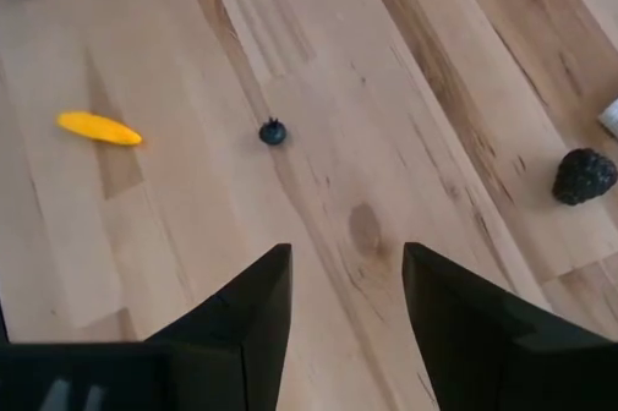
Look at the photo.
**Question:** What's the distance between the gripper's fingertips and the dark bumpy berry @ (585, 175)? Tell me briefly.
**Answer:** 13.3cm from the fingertips.

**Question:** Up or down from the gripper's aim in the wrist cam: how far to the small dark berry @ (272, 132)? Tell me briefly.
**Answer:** Moving 0.8cm up aligns it.

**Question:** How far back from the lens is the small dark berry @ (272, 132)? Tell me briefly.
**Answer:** Approximately 22.4cm.

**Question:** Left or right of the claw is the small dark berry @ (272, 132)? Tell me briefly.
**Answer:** Left, as far as I can tell.

